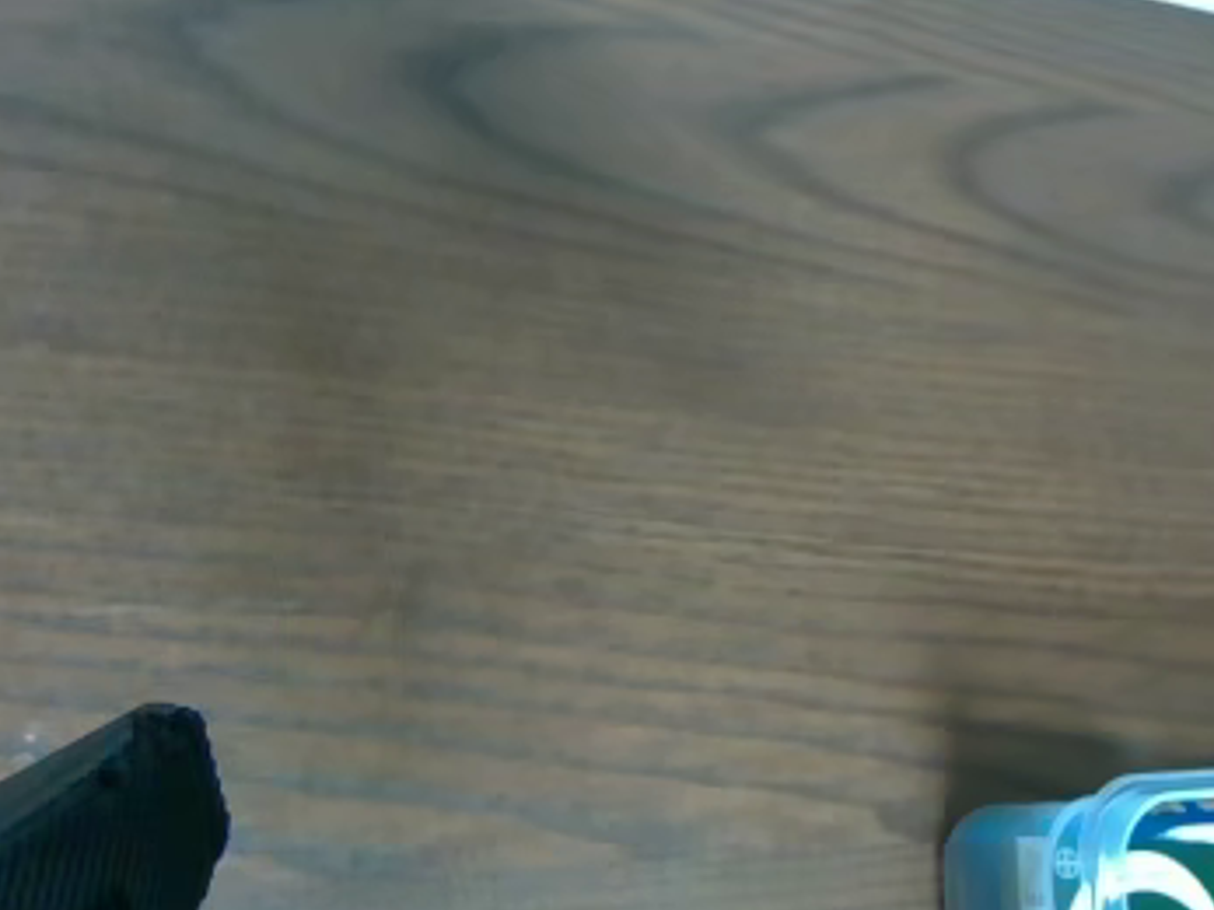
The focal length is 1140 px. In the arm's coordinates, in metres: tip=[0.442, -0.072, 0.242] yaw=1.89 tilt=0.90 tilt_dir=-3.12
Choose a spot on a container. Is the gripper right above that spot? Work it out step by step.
Container: at (1009, 862)
Spot straight below the gripper: (408, 798)
Error right in the picture ≈ 0.163 m
Error up in the picture ≈ -0.015 m
Picture right, in the arm's axes = (cos(yaw), sin(yaw)) = (cos(1.89), sin(1.89)) = (-0.314, 0.949)
Picture up, in the arm's axes = (-sin(yaw), cos(yaw)) = (-0.949, -0.314)
Move = error right × picture right + error up × picture up = 0.163 × (-0.314, 0.949) + (-0.015) × (-0.949, -0.314) = (-0.037, 0.159) m
Goal = tip + move = (0.442, -0.072) + (-0.037, 0.159) = (0.405, 0.087) m
Distance to move = √((-0.037)² + 0.159²) = 0.163 m
Lined up (within 0.02 m)? 0.163 ≥ 0.02, so no
